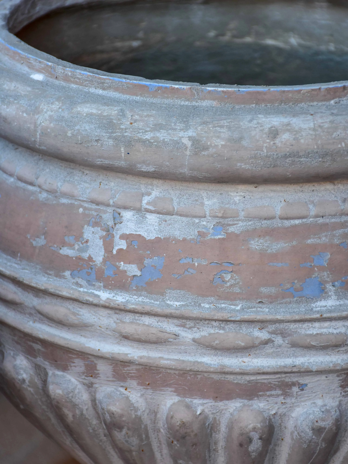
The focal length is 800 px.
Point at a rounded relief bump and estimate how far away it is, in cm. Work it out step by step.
Pixel: (231, 341)
Edges: (193, 340), (273, 341)
Size in the image = sqrt((273 - 193)**2 + (341 - 340)**2) = 80 px
True size ~ 7.7 cm
Distance from the camera = focal length * true size / size in the image = 800 * 7.7 / 80 = 77.0 cm
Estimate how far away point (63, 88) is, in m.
0.80
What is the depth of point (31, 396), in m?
0.90
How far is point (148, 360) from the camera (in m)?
0.79
